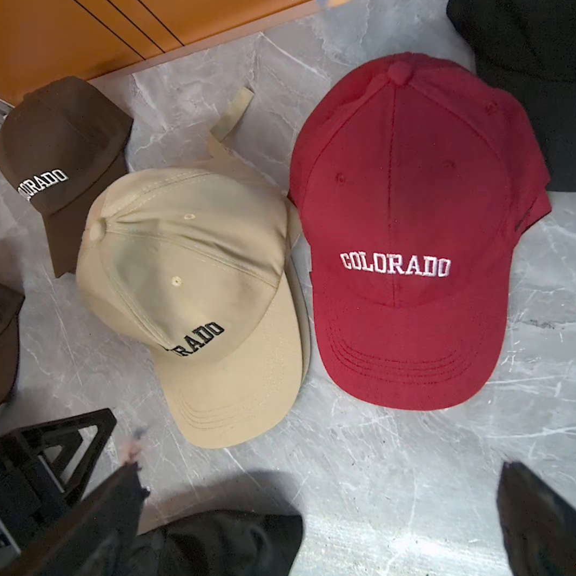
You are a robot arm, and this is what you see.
Q1. In tool terms, how much left/right and up/down until the tool tip points at the red cap at (408, 229)?
A: left by 0.056 metres, up by 0.008 metres
B: right by 0.056 metres, up by 0.008 metres
A1. B: right by 0.056 metres, up by 0.008 metres

Q2. How far does the hand have to reach forward to get level with the red cap at (408, 229)?
A: 0.163 metres
B: 0.102 metres
C: 0.259 metres
A2. A: 0.163 metres

